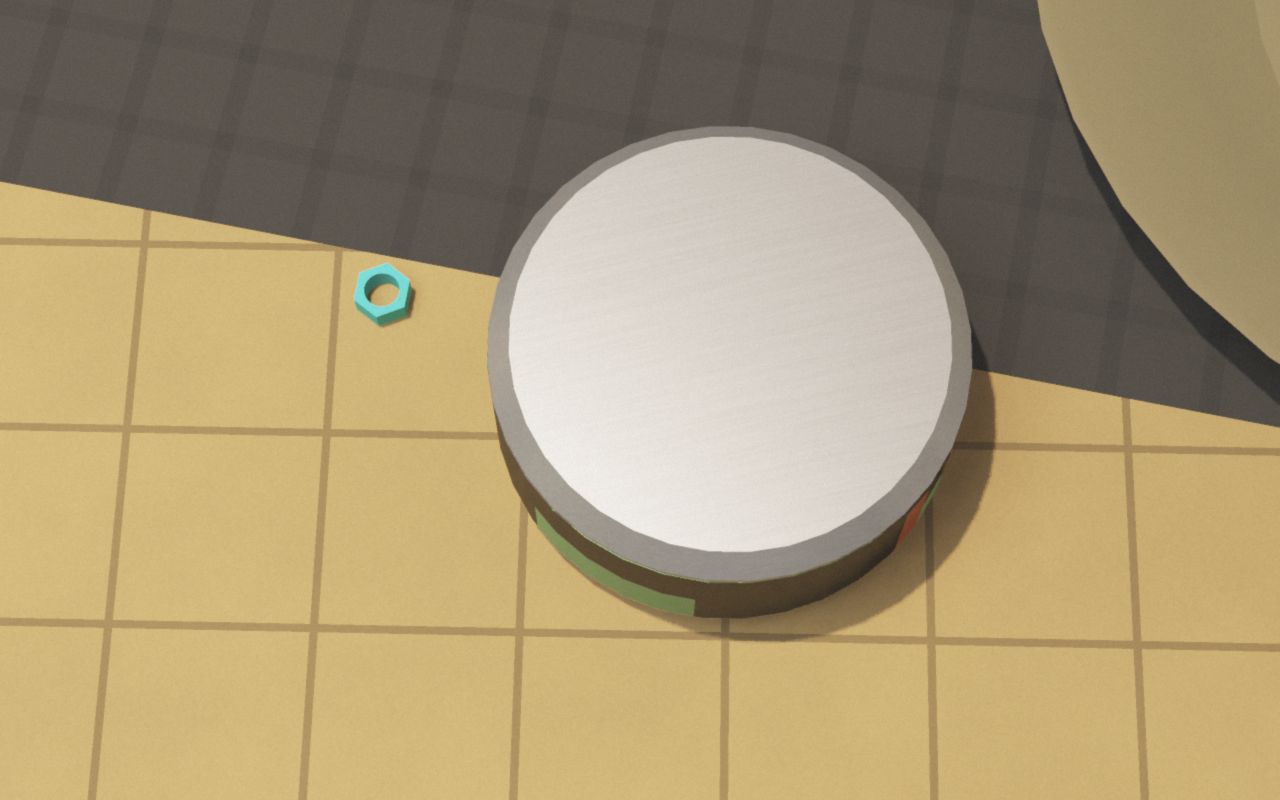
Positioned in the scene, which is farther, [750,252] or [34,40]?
[34,40]

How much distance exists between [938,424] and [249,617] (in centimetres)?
12.9

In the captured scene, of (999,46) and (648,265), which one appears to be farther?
(999,46)

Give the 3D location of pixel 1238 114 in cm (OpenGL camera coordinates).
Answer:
(11.5, 5.5, -46.4)

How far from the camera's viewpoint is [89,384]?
0.455m

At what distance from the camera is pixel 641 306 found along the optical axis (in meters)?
0.422

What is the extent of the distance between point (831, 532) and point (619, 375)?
1.79 inches

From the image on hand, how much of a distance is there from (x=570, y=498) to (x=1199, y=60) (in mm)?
155

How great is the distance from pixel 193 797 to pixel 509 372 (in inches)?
3.73

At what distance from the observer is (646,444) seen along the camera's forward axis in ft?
1.358

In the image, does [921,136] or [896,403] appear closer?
[896,403]

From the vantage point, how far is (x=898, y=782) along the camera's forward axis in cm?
43.0

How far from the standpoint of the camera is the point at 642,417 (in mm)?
415

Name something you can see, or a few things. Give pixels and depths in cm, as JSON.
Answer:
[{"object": "can", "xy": [727, 370], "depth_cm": 41.8}]

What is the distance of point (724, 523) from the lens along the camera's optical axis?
409mm

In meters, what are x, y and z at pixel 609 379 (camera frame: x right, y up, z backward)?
(-0.005, 0.004, -0.418)

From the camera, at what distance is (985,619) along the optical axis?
0.440 m

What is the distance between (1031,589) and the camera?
0.442 metres
